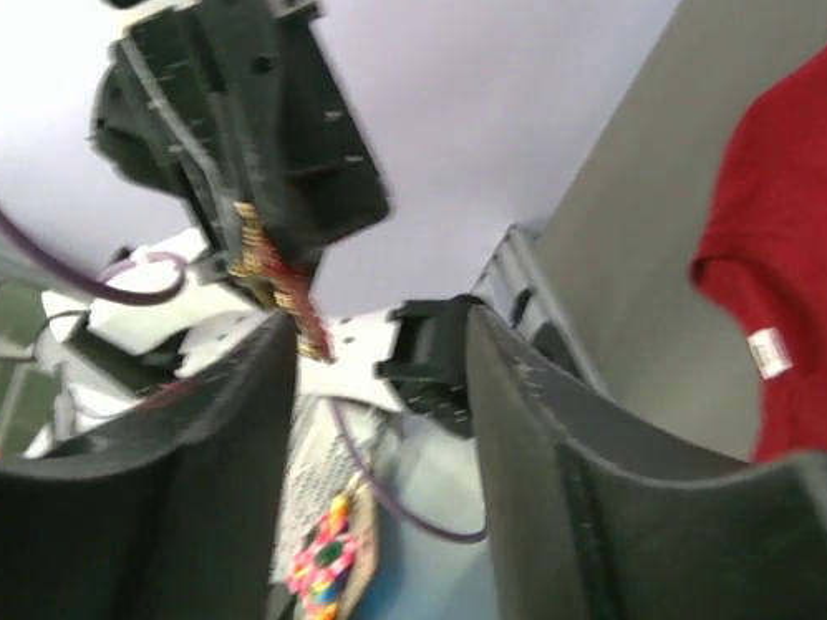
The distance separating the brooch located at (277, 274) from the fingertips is 30 mm.
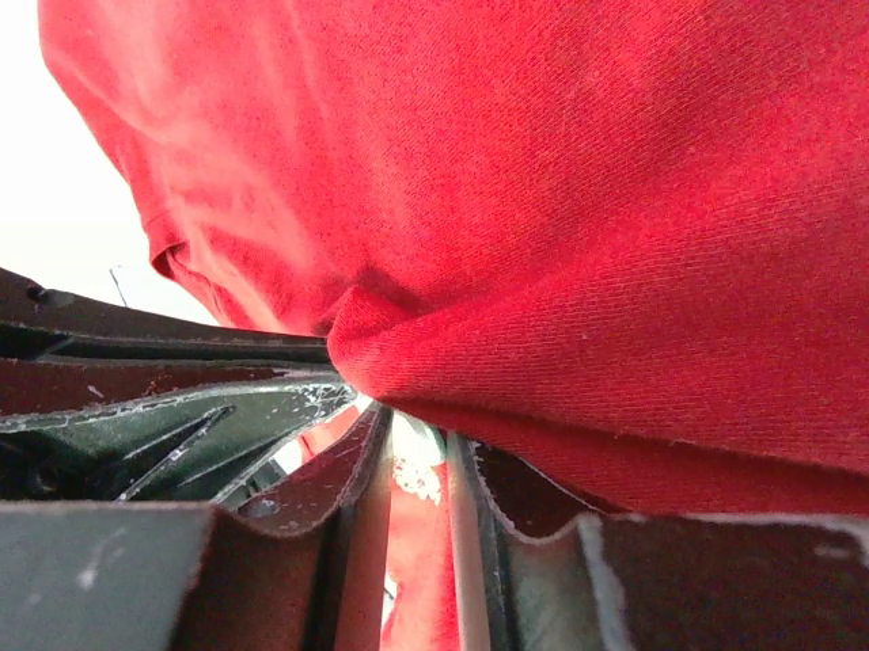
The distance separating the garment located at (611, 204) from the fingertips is 82 mm.
